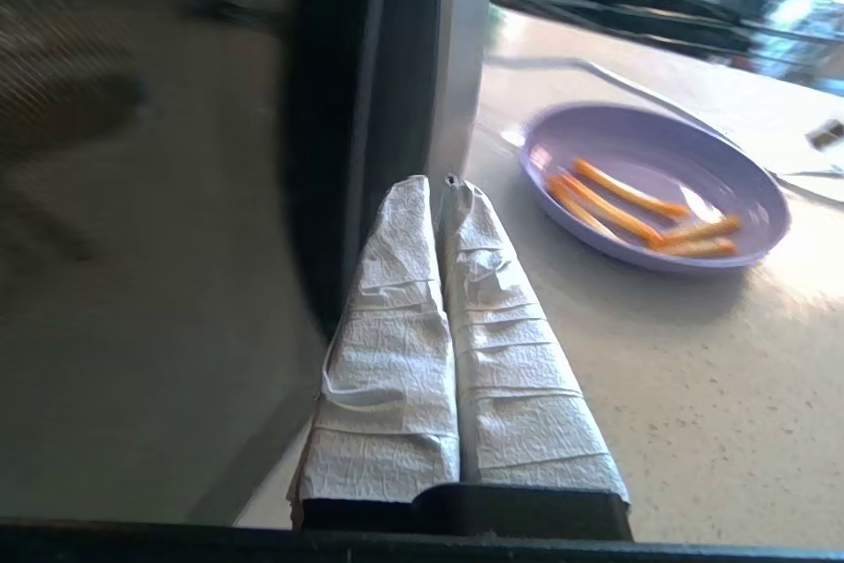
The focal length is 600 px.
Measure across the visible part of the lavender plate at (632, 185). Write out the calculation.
Real span ≈ 18.8 cm
Edges: (522, 154), (786, 229)
Span in pixels = √((786 - 522)² + (229 - 154)²) = 274 px
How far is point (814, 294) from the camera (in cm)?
41.2
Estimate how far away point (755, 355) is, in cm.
36.7
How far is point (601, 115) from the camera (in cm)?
49.9
